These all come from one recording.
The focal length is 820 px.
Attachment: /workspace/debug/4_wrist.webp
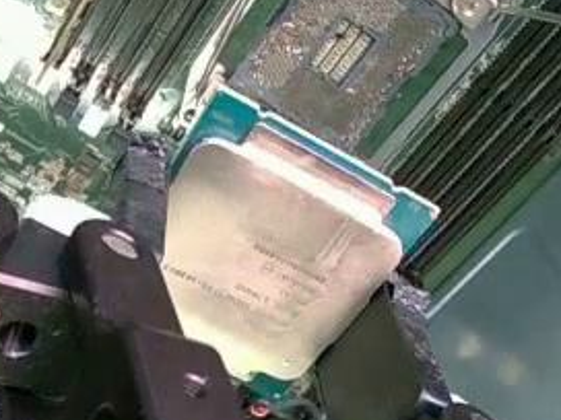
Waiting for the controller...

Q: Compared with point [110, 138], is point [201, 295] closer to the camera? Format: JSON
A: {"estimate": true}
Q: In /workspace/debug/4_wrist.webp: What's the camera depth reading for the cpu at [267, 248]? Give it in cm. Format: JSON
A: {"estimate_cm": 14.5}
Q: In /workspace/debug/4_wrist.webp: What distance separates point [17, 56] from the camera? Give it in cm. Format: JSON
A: {"estimate_cm": 27.8}
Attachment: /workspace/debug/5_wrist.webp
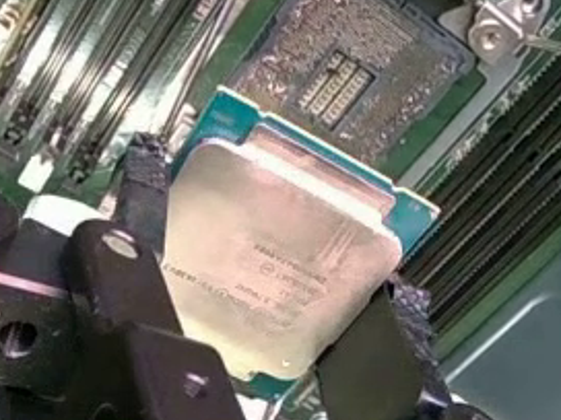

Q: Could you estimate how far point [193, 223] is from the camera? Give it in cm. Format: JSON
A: {"estimate_cm": 14.3}
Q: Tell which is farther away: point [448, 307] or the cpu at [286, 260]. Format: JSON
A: {"estimate": "point [448, 307]"}
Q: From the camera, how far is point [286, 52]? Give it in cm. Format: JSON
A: {"estimate_cm": 22.7}
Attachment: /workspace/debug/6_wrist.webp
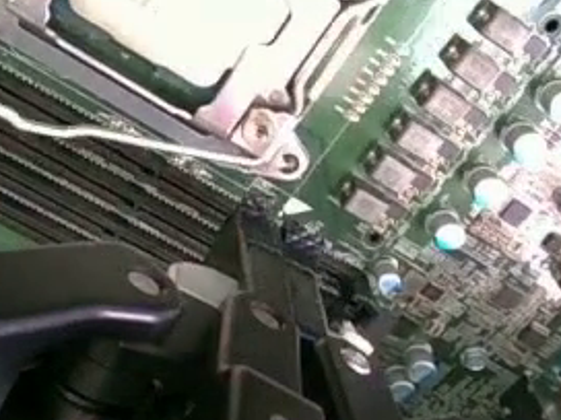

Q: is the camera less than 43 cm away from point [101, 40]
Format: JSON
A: {"estimate": true}
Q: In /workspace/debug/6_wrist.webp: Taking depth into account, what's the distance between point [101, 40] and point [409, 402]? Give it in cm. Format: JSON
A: {"estimate_cm": 14.0}
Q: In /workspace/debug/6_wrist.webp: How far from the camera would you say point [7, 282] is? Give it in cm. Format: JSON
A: {"estimate_cm": 9.4}
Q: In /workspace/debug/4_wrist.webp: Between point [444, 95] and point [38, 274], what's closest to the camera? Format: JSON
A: {"estimate": "point [38, 274]"}
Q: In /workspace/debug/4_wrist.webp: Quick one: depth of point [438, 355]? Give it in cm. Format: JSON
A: {"estimate_cm": 30.8}
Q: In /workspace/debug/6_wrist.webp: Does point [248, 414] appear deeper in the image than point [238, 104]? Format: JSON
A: {"estimate": false}
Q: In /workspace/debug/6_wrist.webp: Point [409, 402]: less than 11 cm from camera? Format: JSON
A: {"estimate": false}
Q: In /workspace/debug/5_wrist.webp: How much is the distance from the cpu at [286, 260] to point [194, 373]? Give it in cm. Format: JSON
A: {"estimate_cm": 6.3}
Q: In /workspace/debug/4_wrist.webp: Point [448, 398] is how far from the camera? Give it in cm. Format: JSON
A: {"estimate_cm": 13.1}
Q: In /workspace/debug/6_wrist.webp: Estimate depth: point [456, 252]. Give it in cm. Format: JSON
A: {"estimate_cm": 22.7}
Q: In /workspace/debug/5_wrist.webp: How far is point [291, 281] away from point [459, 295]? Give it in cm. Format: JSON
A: {"estimate_cm": 13.0}
